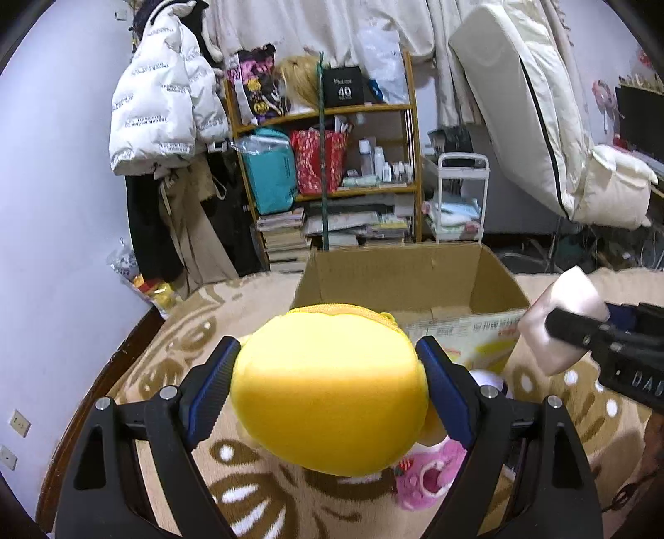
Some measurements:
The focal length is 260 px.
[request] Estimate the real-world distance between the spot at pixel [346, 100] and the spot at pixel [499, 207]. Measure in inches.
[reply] 38.7
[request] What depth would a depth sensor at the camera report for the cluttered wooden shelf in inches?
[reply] 35.4
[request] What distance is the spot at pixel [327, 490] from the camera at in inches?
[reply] 7.0
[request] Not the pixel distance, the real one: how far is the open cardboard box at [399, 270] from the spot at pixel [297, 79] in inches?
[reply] 33.4
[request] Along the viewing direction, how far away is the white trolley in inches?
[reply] 39.2
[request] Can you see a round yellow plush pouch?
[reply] Yes.
